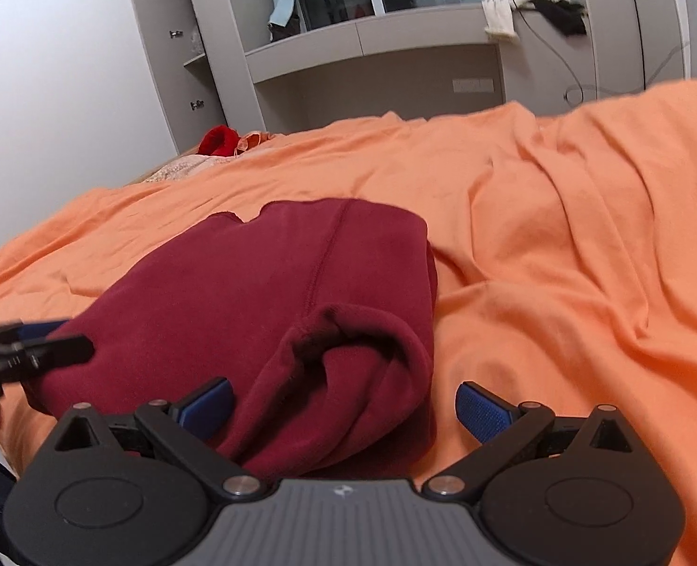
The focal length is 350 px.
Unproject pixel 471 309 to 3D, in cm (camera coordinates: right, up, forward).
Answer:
(8.2, -1.7, 22.4)

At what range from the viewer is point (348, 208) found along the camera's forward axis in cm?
28.2

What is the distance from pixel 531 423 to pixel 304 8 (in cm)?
270.2

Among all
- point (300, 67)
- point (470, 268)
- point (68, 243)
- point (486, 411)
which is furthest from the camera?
point (300, 67)

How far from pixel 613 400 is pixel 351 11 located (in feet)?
8.965

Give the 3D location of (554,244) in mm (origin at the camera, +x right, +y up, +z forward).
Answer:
(173, 34, 256)

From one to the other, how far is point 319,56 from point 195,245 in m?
1.789

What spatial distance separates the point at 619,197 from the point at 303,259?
0.944ft

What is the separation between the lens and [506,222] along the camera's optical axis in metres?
0.274

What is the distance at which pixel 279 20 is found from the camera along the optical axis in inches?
64.47

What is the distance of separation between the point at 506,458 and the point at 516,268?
0.715 feet

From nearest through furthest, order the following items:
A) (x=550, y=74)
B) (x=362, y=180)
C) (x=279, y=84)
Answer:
(x=362, y=180) → (x=550, y=74) → (x=279, y=84)

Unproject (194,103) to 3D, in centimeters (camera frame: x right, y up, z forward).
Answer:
(-106.4, 126.3, 201.9)

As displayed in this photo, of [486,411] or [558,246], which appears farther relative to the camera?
[558,246]

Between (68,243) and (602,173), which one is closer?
(602,173)

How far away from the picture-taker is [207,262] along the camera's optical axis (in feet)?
0.773

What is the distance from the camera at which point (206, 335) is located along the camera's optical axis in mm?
176

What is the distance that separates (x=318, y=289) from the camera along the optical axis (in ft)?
0.604

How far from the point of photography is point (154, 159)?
73.18 inches

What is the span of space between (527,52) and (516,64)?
0.091m

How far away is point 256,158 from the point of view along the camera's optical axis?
0.643 metres

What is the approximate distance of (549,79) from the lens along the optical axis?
4.048 feet
